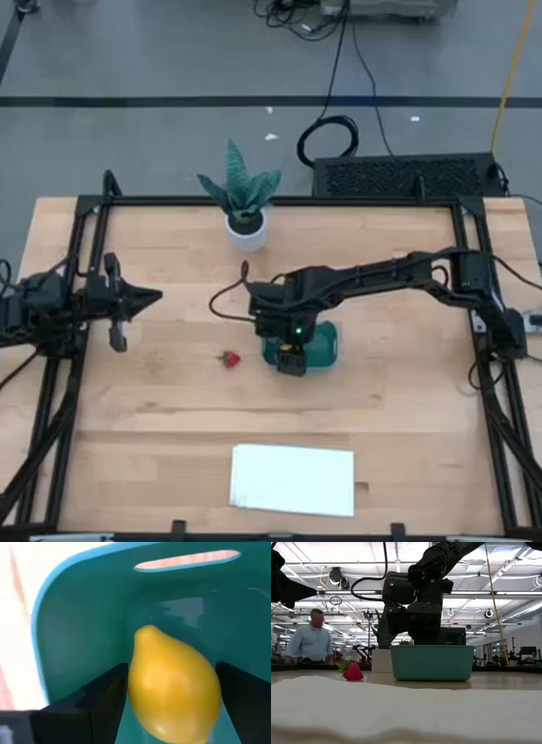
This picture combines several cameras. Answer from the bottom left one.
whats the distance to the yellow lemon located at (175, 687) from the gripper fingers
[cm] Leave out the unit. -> 2.9
